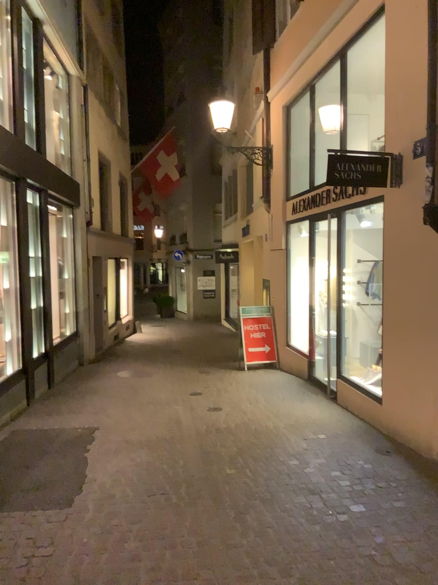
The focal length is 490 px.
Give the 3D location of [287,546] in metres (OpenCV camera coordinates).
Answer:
(0.41, 1.55, 2.89)

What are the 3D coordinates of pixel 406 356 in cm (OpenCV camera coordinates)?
(179, 67, 461)

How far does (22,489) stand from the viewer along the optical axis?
12.2ft

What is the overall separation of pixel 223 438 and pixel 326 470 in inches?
48.5

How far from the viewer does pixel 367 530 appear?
9.96 feet

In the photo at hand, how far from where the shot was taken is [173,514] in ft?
10.9

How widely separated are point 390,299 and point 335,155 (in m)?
1.49

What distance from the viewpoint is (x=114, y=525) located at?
125 inches

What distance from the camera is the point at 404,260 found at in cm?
461

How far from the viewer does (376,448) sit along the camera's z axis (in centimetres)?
456

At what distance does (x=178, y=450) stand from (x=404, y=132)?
362 cm

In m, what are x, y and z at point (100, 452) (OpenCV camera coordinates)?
(-1.09, 1.54, 4.51)

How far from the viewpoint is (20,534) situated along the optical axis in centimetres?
306

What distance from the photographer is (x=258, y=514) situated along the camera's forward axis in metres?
3.29

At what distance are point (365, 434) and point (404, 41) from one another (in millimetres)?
3756

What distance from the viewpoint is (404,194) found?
4527 mm
